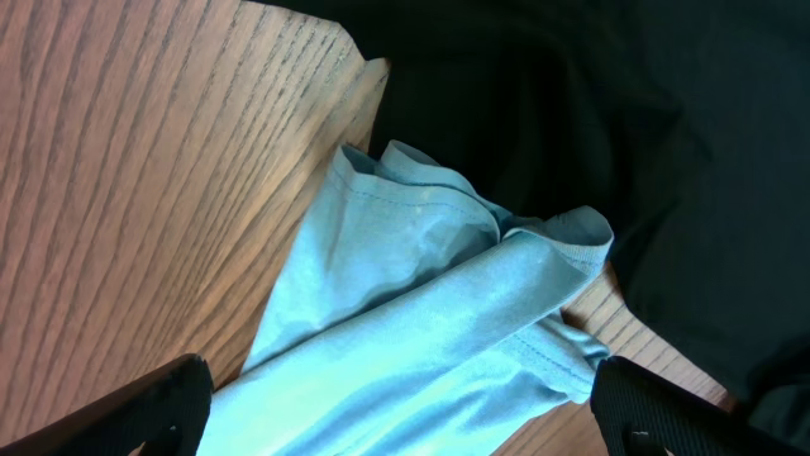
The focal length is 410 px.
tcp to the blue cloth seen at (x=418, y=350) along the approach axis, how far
93 millimeters.
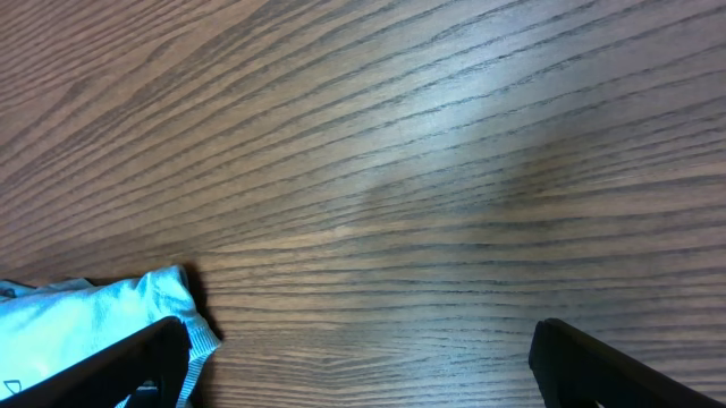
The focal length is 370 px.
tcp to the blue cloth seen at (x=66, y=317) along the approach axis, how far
94 millimeters.
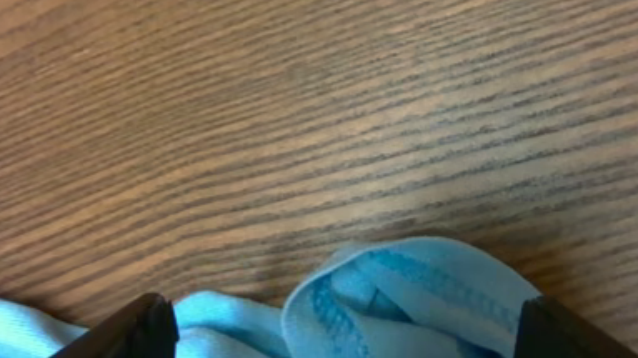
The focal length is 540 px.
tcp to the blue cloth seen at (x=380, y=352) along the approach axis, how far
18 millimeters.
